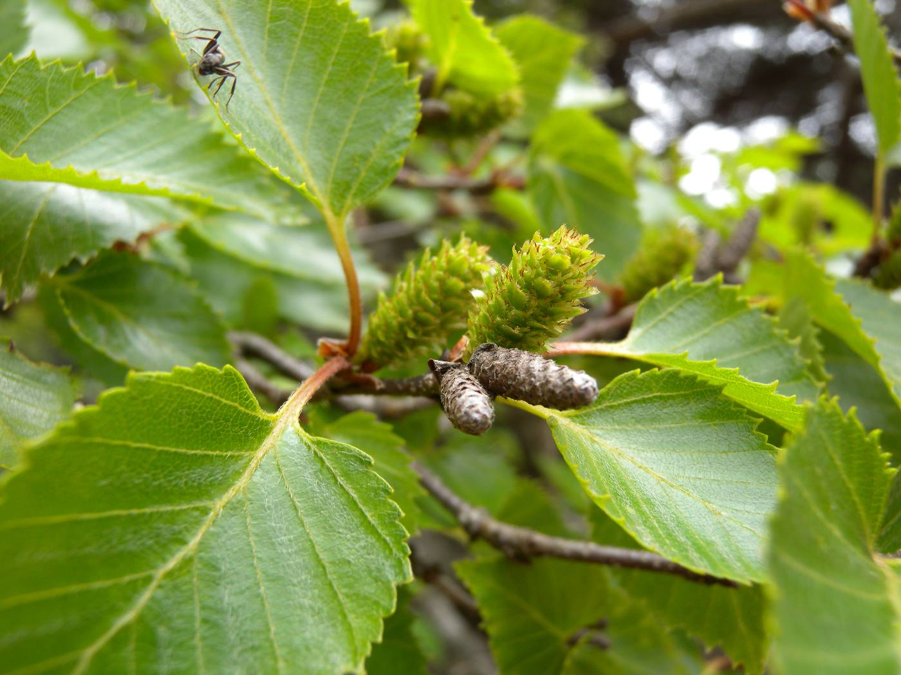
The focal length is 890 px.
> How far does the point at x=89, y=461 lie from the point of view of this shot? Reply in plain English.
The camera is separated from the point at x=89, y=461 by 3.2 in.
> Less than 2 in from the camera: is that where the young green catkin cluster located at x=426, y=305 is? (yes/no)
No.
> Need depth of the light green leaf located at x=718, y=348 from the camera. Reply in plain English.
The light green leaf located at x=718, y=348 has a depth from the camera of 4.6 in.
